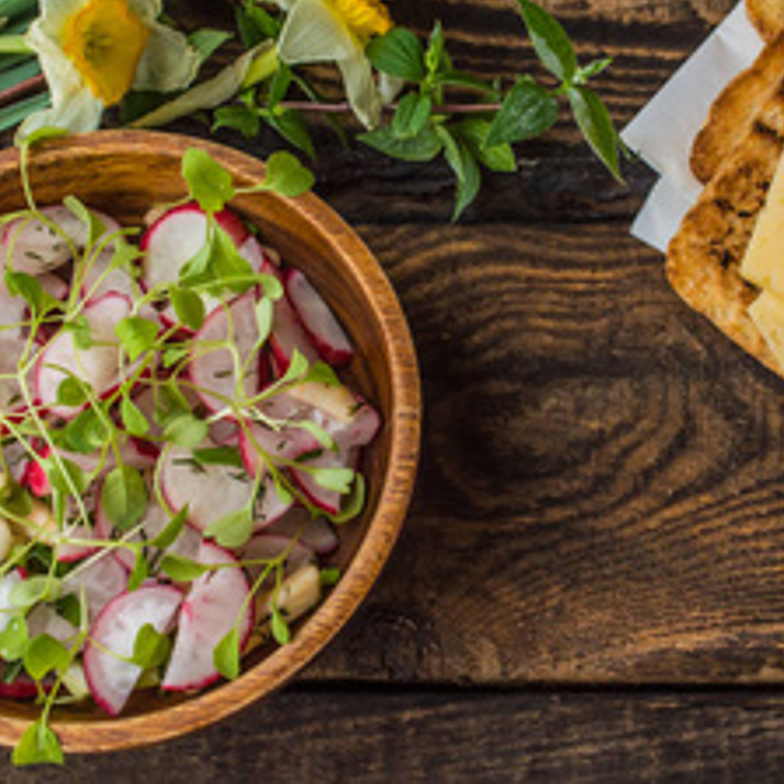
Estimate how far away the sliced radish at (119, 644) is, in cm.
72.9
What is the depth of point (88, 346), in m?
0.731
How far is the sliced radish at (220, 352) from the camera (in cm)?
74.1
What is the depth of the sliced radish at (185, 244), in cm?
75.1
